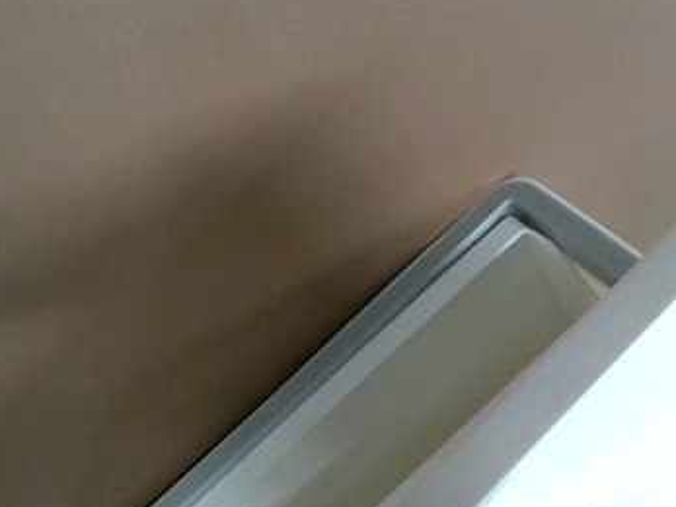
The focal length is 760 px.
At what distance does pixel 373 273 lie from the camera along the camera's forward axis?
0.33 metres

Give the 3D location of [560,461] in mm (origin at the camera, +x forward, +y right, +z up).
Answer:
(170, 51, -48)

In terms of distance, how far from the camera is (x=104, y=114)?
0.773 feet

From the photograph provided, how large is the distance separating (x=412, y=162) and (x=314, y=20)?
7.7 centimetres

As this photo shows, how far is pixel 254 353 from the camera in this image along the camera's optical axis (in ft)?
1.06

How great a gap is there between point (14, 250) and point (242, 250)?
3.10 inches

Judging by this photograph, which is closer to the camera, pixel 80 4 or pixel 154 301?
pixel 80 4

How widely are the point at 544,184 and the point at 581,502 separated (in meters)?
0.20

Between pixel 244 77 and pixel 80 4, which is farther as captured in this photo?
pixel 244 77

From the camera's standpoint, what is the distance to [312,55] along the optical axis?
10.12 inches

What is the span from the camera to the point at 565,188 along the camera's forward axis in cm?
36.1

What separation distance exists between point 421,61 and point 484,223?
8.1 cm

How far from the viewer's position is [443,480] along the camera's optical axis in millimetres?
144

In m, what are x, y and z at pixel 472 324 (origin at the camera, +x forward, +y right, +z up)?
(0.324, 0.059, -0.031)

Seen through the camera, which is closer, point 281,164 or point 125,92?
point 125,92

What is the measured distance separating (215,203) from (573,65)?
0.537 ft

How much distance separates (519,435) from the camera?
0.14 m

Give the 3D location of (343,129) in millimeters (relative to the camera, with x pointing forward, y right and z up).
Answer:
(280, 3, 45)

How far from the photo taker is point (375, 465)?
0.34 m

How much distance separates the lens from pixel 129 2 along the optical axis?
0.22 meters

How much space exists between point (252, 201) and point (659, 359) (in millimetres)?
159

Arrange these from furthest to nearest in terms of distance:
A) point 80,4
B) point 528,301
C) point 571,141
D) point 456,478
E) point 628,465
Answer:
1. point 571,141
2. point 528,301
3. point 80,4
4. point 628,465
5. point 456,478

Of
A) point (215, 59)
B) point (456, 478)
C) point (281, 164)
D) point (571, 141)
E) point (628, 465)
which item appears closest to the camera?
point (456, 478)
